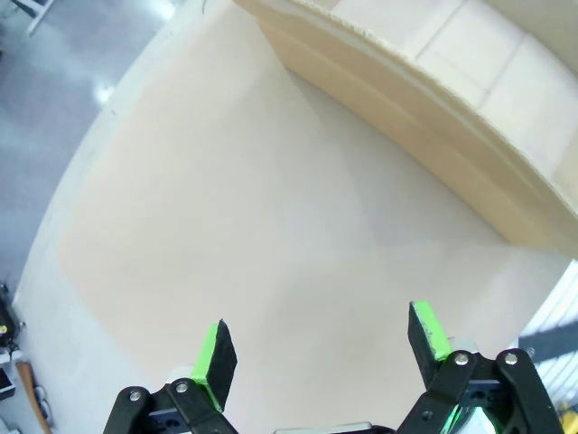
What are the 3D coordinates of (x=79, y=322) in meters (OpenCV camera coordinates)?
(-1.188, 0.581, 1.561)

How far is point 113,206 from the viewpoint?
0.444m

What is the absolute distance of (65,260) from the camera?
1.559 ft

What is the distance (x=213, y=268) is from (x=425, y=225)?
0.847 ft

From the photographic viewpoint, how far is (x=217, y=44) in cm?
40.0

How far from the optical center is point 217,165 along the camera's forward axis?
399mm

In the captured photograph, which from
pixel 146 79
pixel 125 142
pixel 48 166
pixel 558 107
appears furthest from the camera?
pixel 48 166

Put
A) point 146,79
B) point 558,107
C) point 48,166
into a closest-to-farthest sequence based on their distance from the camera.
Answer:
point 558,107, point 146,79, point 48,166

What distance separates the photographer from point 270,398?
0.384 m

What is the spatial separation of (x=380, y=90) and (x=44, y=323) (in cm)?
231.7

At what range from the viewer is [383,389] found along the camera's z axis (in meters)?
0.351

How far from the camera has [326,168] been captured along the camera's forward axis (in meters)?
0.367

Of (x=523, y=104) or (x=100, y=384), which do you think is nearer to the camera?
(x=523, y=104)

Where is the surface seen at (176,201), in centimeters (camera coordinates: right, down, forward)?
(-14.5, -2.6, 41.5)

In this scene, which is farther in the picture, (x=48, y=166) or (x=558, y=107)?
(x=48, y=166)

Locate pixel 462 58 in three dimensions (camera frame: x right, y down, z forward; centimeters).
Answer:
(21.4, -19.8, 32.4)

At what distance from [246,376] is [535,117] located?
49.1 centimetres

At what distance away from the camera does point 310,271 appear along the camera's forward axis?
37.2cm

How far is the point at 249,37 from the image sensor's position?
0.388m

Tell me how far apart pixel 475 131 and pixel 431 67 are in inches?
9.66

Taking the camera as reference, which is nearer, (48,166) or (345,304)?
(345,304)

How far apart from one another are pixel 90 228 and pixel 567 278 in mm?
806

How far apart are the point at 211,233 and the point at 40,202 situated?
194.4cm
